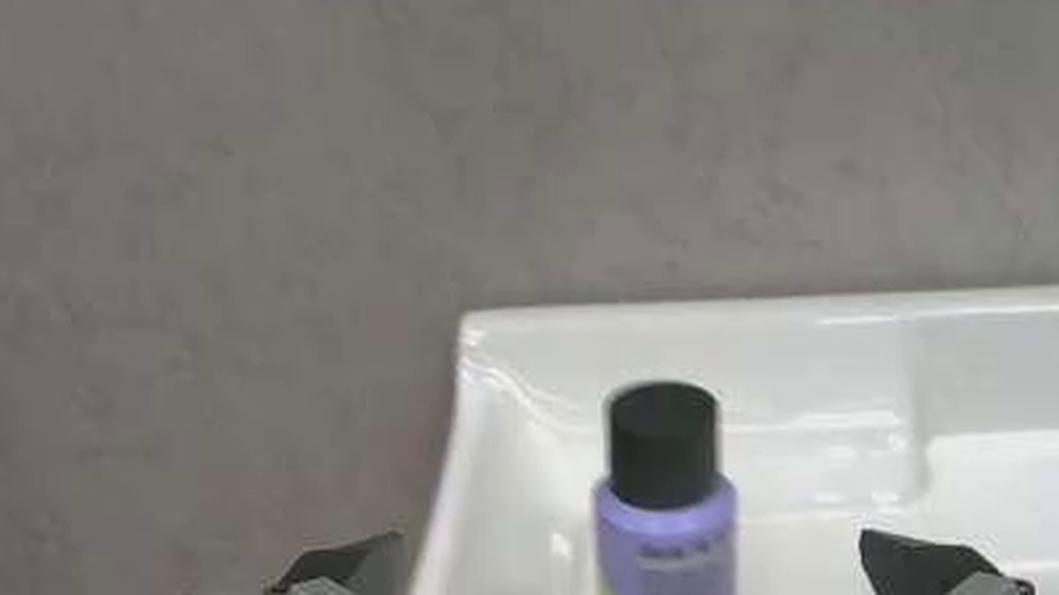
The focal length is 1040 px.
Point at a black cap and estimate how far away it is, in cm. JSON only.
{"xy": [662, 422], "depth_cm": 29.8}
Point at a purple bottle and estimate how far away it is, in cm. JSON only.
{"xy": [662, 501], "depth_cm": 30.1}
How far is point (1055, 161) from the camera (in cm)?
47.5
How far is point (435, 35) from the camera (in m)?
0.46
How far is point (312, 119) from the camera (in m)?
0.47
